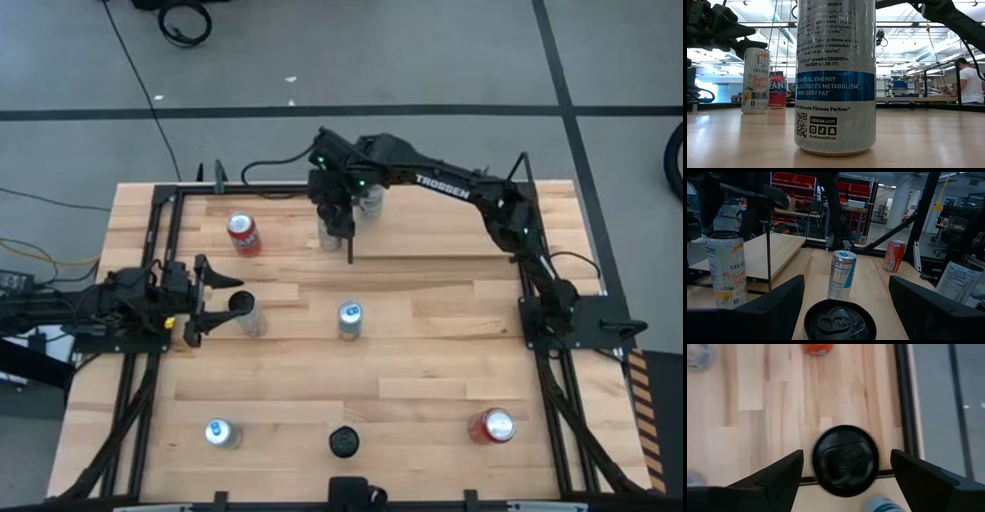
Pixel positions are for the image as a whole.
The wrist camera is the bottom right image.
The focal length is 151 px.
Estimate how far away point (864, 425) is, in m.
0.281
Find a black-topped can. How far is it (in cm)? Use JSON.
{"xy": [845, 460], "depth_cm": 24.7}
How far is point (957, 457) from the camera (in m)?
1.172
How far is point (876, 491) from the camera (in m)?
0.229
